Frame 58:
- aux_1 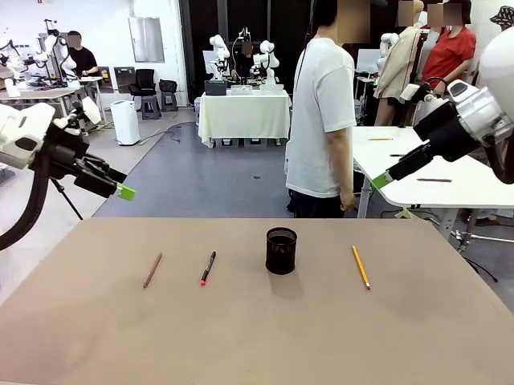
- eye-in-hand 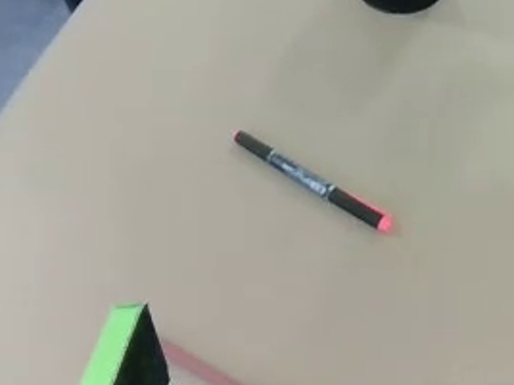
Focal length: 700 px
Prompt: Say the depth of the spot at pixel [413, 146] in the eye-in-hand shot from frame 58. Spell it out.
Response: Fifty centimetres.

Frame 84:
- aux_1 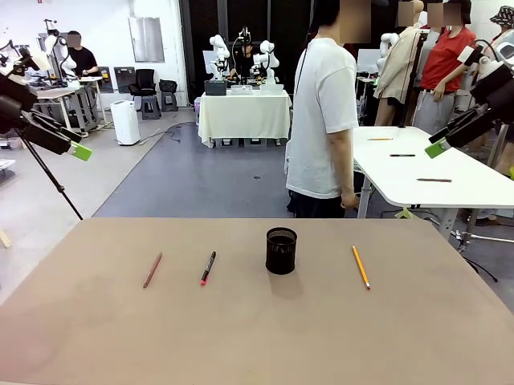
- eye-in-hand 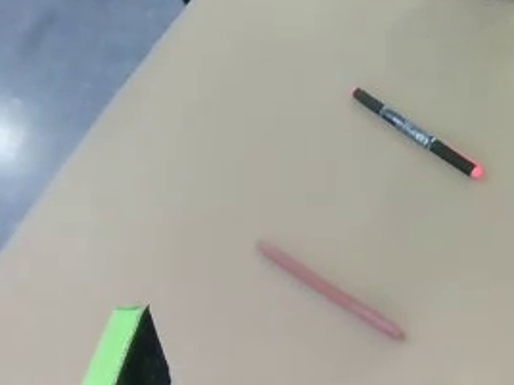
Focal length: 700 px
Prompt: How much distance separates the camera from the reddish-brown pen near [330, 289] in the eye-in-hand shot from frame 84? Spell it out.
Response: Fifty-five centimetres.

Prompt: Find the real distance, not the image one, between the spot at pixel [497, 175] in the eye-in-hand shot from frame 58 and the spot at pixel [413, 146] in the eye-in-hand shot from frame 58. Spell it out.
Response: Six centimetres.

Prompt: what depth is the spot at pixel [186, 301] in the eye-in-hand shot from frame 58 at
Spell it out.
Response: Forty-eight centimetres.

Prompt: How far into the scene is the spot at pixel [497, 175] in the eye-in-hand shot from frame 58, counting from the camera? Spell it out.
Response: Forty-seven centimetres.

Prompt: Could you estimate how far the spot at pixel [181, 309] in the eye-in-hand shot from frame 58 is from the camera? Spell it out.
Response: Forty-eight centimetres.

